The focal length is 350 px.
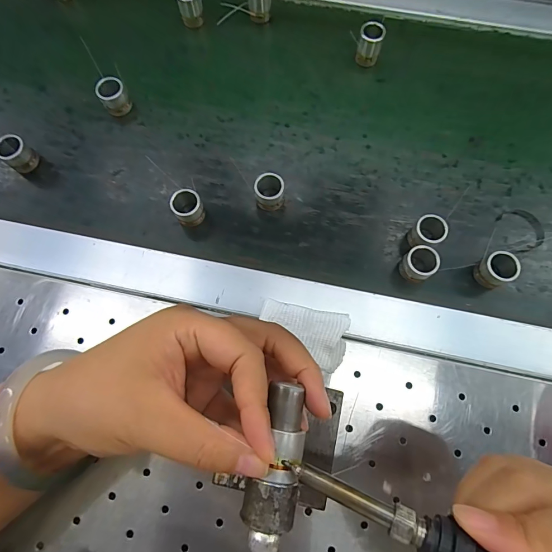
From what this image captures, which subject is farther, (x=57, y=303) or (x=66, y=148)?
(x=66, y=148)

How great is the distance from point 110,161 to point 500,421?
15.45 inches

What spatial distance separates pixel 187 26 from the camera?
36.3 centimetres

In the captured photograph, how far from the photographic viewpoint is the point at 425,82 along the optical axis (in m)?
0.34

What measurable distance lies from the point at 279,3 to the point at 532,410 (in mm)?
447

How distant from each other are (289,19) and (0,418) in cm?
42.5

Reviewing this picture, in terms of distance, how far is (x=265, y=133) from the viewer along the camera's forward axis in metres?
0.33

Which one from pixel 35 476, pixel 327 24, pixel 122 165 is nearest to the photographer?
pixel 35 476

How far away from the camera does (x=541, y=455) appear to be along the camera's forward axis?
25.1 centimetres

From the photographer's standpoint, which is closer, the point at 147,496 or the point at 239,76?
the point at 147,496

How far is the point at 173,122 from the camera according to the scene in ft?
1.10

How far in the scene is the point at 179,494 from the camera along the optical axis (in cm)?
24.7

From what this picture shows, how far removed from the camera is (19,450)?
16.8cm

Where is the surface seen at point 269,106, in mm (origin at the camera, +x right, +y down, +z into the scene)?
(-7, -164, 337)

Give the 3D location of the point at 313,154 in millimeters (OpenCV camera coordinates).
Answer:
(35, -113, 324)

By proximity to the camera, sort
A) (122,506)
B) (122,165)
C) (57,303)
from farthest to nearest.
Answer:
(122,165)
(57,303)
(122,506)

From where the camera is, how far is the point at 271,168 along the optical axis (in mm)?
324

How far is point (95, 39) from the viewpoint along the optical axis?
37.2 cm

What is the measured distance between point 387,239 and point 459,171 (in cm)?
9.9

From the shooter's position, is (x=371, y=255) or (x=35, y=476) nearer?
(x=35, y=476)

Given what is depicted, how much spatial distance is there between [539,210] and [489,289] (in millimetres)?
88

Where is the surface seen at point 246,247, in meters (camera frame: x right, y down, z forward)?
(-0.026, -0.025, 0.305)
